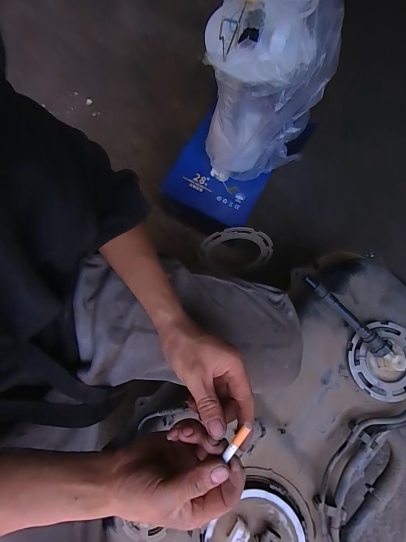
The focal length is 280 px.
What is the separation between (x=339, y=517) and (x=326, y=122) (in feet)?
5.293

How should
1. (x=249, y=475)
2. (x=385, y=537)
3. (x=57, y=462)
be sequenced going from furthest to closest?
(x=385, y=537)
(x=249, y=475)
(x=57, y=462)

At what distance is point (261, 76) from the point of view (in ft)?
1.294

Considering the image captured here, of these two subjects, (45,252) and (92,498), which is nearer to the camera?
(45,252)

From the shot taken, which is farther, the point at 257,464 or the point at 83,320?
the point at 257,464

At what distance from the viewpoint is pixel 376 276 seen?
52.6cm

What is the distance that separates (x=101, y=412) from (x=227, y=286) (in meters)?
0.290

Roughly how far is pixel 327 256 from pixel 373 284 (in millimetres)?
129

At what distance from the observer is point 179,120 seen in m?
1.060

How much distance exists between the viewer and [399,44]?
48.62 inches

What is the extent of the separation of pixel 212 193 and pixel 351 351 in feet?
1.480

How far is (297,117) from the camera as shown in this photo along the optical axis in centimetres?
49.4

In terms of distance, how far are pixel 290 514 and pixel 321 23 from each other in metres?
0.732

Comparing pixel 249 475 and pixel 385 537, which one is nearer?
pixel 249 475

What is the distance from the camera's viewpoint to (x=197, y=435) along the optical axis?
27.3 cm

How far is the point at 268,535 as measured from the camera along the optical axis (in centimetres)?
40.8

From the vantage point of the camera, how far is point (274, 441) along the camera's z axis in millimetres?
468

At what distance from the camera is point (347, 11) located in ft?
3.364

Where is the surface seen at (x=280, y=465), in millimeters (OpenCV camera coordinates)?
(130, 323, 464)

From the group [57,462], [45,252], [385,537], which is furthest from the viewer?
[385,537]

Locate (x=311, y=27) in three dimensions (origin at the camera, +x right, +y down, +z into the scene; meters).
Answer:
(0.153, -0.342, 0.392)

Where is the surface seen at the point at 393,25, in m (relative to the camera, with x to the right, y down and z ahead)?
(0.778, -1.003, 1.139)

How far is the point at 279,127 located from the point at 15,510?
0.636 m
